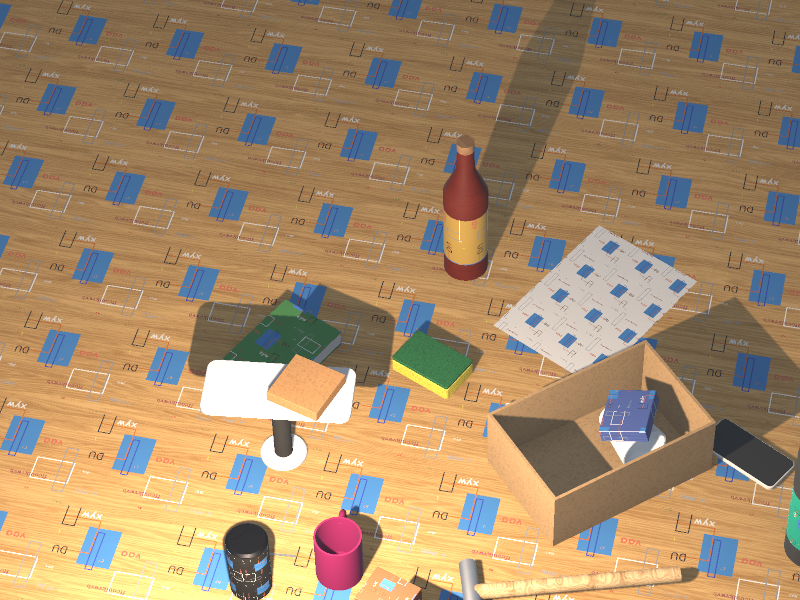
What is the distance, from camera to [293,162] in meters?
4.632

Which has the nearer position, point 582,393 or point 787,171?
point 582,393

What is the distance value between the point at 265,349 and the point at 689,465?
2.413 feet

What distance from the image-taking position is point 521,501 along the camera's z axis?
4109 millimetres

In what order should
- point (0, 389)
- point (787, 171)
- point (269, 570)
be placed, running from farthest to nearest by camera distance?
1. point (787, 171)
2. point (0, 389)
3. point (269, 570)

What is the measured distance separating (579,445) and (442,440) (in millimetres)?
223

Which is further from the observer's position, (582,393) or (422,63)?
(422,63)

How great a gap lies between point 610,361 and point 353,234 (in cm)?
58.9

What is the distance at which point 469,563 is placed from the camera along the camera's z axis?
157.89 inches

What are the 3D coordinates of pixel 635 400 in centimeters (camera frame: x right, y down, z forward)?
(37.6, 16.0, 411.3)

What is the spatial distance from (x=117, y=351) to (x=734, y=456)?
1.046 meters

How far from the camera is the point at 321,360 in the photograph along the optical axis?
4.318m

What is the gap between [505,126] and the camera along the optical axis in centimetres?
468.1

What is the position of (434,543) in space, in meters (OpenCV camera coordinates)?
(0.054, 0.384, 4.070)

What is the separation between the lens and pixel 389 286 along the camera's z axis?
4.430m

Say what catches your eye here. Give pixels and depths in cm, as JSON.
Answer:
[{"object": "phone", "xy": [750, 455], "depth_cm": 416.2}, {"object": "sponge", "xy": [432, 364], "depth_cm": 427.0}]

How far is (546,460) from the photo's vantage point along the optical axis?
417.0cm

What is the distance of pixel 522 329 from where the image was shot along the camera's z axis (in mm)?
4359
